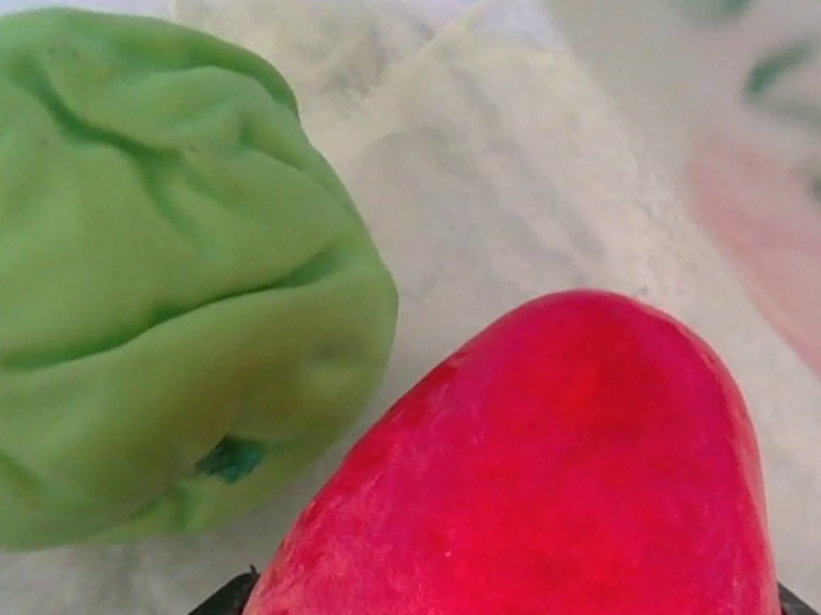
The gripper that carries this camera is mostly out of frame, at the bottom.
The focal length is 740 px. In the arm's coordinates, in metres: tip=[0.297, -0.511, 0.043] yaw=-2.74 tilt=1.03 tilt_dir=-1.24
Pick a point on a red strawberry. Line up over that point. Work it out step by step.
Red strawberry: pixel (519, 608)
Spot straight below the gripper: (496, 610)
Error right in the picture ≈ 0.000 m
Error up in the picture ≈ -0.005 m
Picture right, in the arm's axes = (cos(yaw), sin(yaw)) = (cos(-2.74), sin(-2.74)) = (-0.920, -0.391)
Picture up, in the arm's axes = (-sin(yaw), cos(yaw)) = (0.391, -0.920)
Move = error right * picture right + error up * picture up = 0.000 * (-0.920, -0.391) + (-0.005) * (0.391, -0.920) = (-0.002, 0.005) m
Target = tip + move = (0.297, -0.511) + (-0.002, 0.005) = (0.295, -0.506) m
Length of the move = sqrt((-0.002)^2 + 0.005^2) = 0.005 m
Lined up before the move (within 0.02 m)? 0.005 < 0.02, so yes
